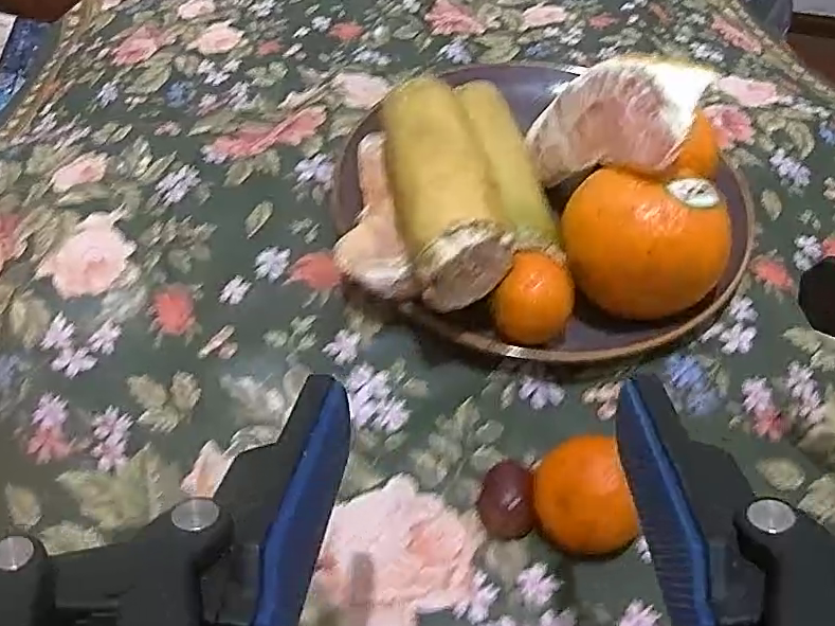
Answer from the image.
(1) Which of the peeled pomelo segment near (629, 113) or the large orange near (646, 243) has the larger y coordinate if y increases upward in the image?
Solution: the peeled pomelo segment
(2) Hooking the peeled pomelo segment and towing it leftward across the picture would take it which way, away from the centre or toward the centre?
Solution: toward the centre
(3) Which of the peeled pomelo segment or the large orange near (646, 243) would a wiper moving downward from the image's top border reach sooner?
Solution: the peeled pomelo segment
